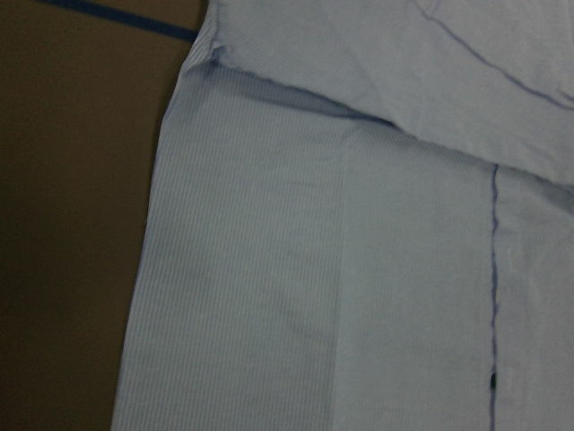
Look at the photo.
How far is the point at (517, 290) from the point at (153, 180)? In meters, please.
0.289

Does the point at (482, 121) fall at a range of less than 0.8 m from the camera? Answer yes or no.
Yes

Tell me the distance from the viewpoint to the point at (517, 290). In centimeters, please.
33.2

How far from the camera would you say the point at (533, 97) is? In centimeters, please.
38.2

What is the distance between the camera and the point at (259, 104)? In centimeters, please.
29.9

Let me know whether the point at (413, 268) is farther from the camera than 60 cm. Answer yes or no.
No

